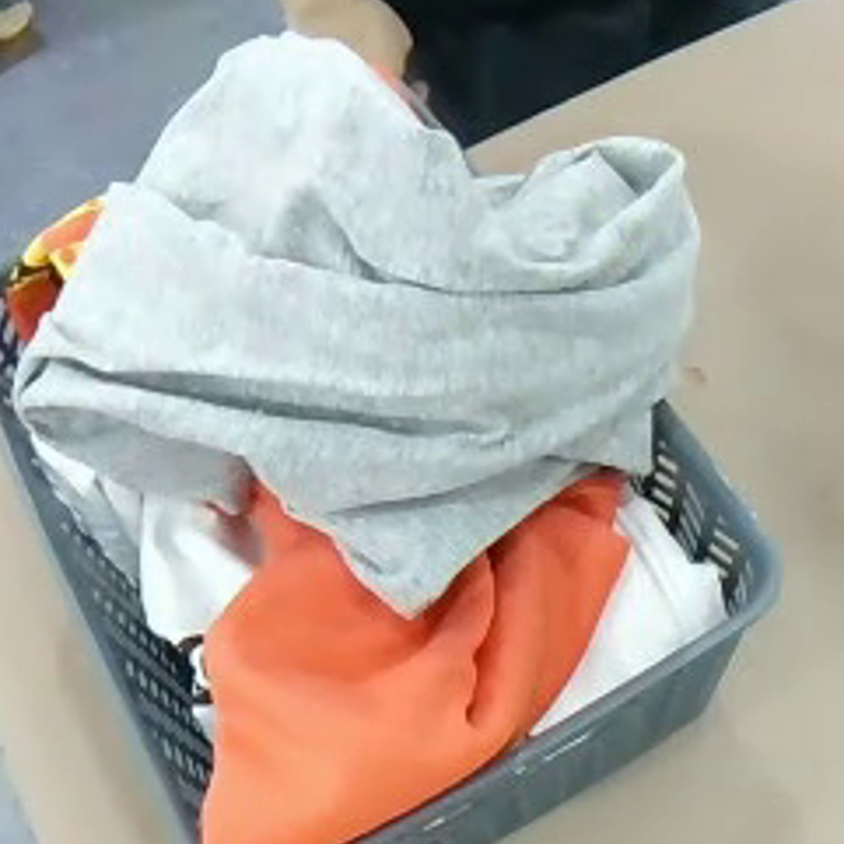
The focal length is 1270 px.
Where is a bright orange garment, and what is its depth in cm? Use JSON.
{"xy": [358, 712], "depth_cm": 38.7}
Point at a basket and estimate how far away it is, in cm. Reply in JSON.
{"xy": [709, 520], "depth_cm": 43.5}
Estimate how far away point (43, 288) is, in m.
0.489
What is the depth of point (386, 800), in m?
0.381
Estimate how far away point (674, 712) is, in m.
0.487
